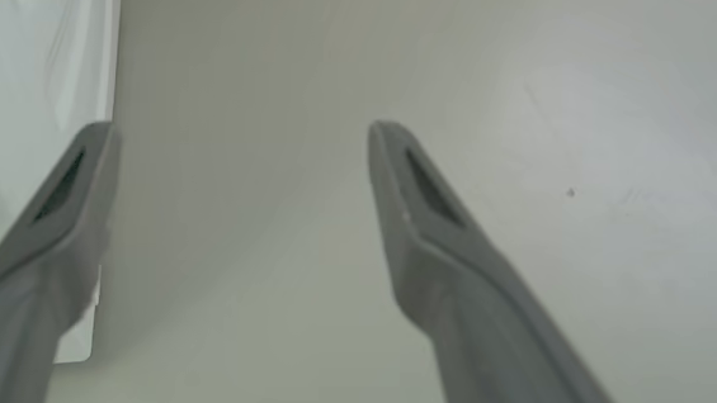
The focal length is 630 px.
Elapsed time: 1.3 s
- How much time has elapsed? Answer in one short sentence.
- The elapsed time is 1.3 s.
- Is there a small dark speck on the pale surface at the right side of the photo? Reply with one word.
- Yes
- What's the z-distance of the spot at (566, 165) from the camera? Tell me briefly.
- I'd estimate 65.6 cm.
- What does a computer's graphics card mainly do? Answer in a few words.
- Renders images for the display
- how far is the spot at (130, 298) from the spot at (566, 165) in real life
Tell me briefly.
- I'd say 42.8 cm.
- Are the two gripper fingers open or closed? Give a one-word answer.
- Open
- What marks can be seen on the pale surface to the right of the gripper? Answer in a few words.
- A dark speck and faint scuffs
